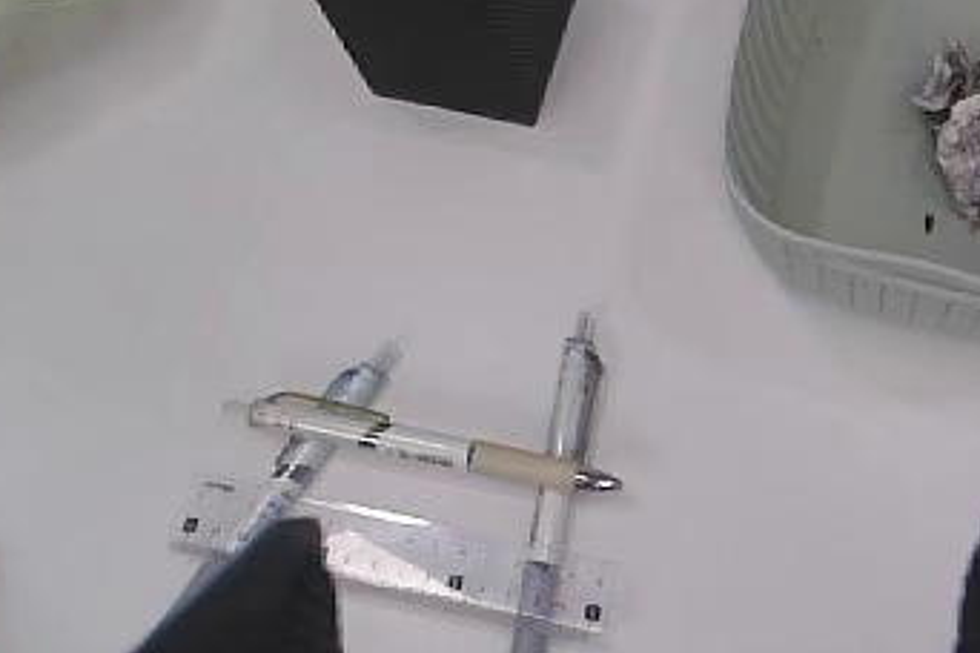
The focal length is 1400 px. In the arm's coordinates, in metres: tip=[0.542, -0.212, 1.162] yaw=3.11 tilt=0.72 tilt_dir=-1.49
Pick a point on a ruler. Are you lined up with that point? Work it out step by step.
Ruler: pixel (396, 554)
Spot straight below the gripper: (727, 647)
Gap right in the image ≈ -0.117 m
Gap up in the image ≈ 0.034 m
Image right, in the arm's axes = (cos(yaw), sin(yaw)) = (cos(3.11), sin(3.11)) = (-1.000, 0.032)
Image up, in the arm's axes = (-sin(yaw), cos(yaw)) = (-0.032, -1.000)
Move = gap right × image right + gap up × image up = -0.117 × (-1.000, 0.032) + 0.034 × (-0.032, -1.000) = (0.116, -0.038) m
Goal = tip + move = (0.542, -0.212) + (0.116, -0.038) = (0.658, -0.250) m
Distance to move = √(0.116² + (-0.038)²) = 0.122 m
Lined up (within 0.02 m)? 0.122 ≥ 0.02, so no
